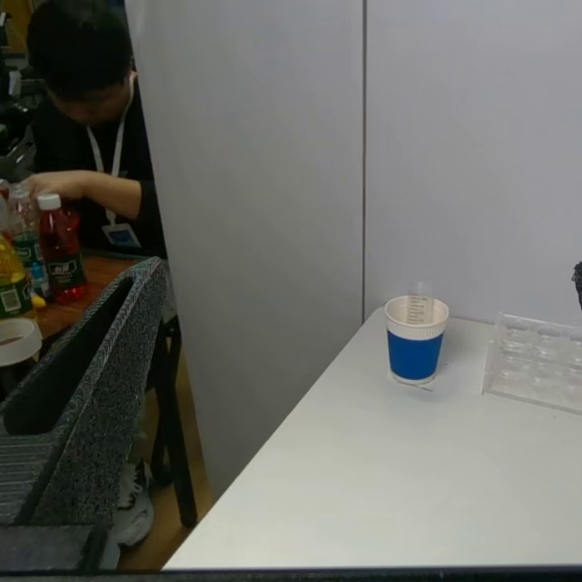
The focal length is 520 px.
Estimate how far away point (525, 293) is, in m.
0.757
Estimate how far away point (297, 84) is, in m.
0.766
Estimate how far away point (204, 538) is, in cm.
46.6
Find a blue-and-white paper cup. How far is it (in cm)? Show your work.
Position in the image: (415, 338)
Edges: (387, 340), (441, 340)
Size in pixels = 441 - 387 = 54 px
Physical size ≈ 6.5 cm
Distance = focal length * physical size / size in pixels = 520 * 6.5 / 54 = 62.6 cm
